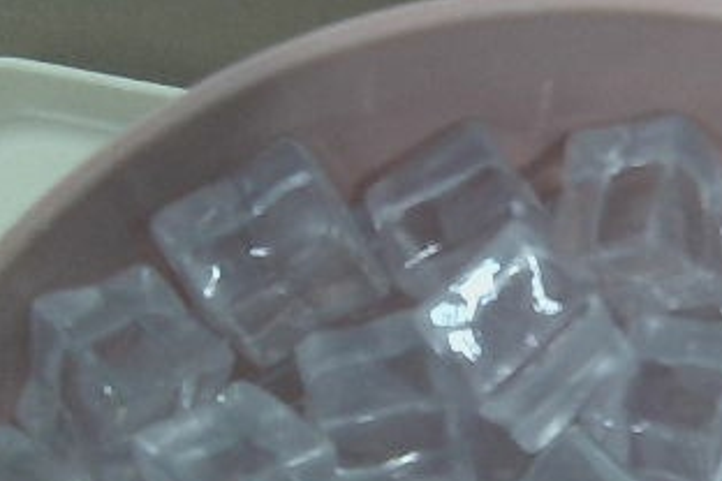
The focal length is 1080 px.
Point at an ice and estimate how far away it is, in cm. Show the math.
Location: (267, 253)
Edges: (193, 301), (348, 208)
Size in the image = sqrt((348 - 193)^2 + (301 - 208)^2) = 181 px
Actual size ≈ 2.6 cm
Depth = focal length * actual size / size in the image = 1080 * 2.6 / 181 = 15.5 cm
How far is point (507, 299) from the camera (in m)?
0.159
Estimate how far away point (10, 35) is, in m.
0.245
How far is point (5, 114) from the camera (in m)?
0.242
